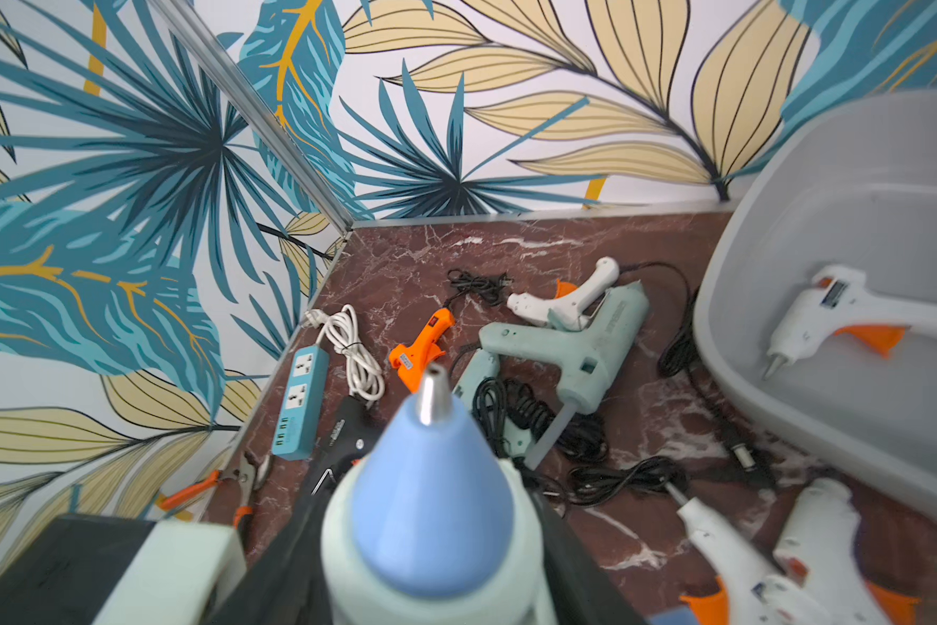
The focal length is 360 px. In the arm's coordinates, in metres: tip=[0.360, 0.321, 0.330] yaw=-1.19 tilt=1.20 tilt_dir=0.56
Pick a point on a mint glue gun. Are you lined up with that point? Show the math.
Mint glue gun: pixel (587, 351)
Going straight down, the gripper lands at: (423, 512)
Offset right in the picture ≈ 0.066 m
Offset up in the picture ≈ 0.176 m
Picture right, in the arm's axes = (cos(yaw), sin(yaw)) = (cos(-1.19), sin(-1.19)) = (0.372, -0.928)
Picture up, in the arm's axes = (-sin(yaw), cos(yaw)) = (0.928, 0.372)
Move = offset right × picture right + offset up × picture up = 0.066 × (0.372, -0.928) + 0.176 × (0.928, 0.372) = (0.188, 0.004) m
Target = tip + move = (0.360, 0.321) + (0.188, 0.004) = (0.548, 0.325) m
Length of the move = √(0.188² + 0.004²) = 0.188 m
Lined up (within 0.02 m)? 0.188 ≥ 0.02, so no
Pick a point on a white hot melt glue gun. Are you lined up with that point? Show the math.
White hot melt glue gun: pixel (834, 307)
Going straight down, the gripper lands at: (423, 512)
Offset right in the picture ≈ 0.271 m
Offset up in the picture ≈ 0.181 m
Picture right, in the arm's axes = (cos(yaw), sin(yaw)) = (cos(-1.19), sin(-1.19)) = (0.372, -0.928)
Picture up, in the arm's axes = (-sin(yaw), cos(yaw)) = (0.928, 0.372)
Move = offset right × picture right + offset up × picture up = 0.271 × (0.372, -0.928) + 0.181 × (0.928, 0.372) = (0.269, -0.184) m
Target = tip + move = (0.360, 0.321) + (0.269, -0.184) = (0.629, 0.137) m
Length of the move = √(0.269² + (-0.184)²) = 0.326 m
Lined up (within 0.02 m)? 0.326 ≥ 0.02, so no
